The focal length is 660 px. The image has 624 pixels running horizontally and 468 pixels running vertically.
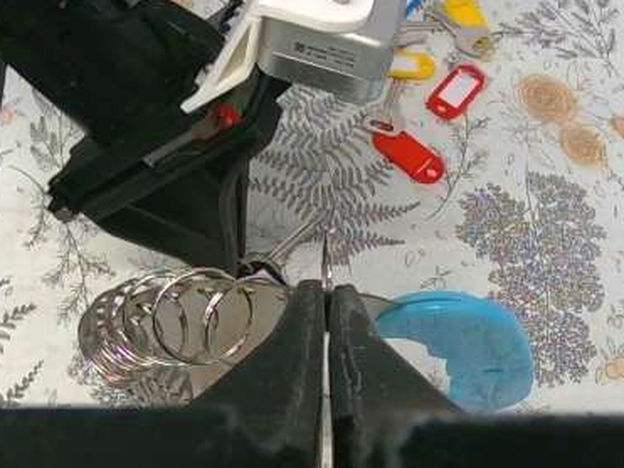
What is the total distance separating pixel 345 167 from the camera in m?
0.380

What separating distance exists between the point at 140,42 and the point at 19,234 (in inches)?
6.05

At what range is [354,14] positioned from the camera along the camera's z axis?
0.195 metres

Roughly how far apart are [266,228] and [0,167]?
0.480 ft

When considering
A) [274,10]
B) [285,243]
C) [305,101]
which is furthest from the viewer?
[305,101]

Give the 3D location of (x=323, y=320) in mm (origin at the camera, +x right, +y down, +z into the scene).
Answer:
(2, 16, 120)

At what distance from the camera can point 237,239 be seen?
32.1 cm

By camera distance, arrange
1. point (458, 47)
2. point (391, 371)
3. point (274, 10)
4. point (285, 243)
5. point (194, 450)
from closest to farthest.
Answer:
1. point (194, 450)
2. point (391, 371)
3. point (274, 10)
4. point (285, 243)
5. point (458, 47)

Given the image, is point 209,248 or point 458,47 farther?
point 458,47

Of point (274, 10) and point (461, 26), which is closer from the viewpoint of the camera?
point (274, 10)

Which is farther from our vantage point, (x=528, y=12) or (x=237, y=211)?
(x=528, y=12)

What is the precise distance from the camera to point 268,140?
9.80 inches

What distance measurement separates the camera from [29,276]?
0.330 m

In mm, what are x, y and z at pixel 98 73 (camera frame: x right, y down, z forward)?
(-75, -57, 233)

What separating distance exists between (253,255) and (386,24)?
0.567 ft

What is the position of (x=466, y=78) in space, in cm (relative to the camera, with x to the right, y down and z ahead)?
(10.0, -10.0, 41.9)

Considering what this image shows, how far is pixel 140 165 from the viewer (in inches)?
9.98

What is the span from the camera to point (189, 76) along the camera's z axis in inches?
9.46

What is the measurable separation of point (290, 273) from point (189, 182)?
0.306 feet

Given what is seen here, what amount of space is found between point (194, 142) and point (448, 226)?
0.176 m

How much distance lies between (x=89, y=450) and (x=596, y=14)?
515 millimetres

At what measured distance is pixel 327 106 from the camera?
400 millimetres

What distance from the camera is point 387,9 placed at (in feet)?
0.664
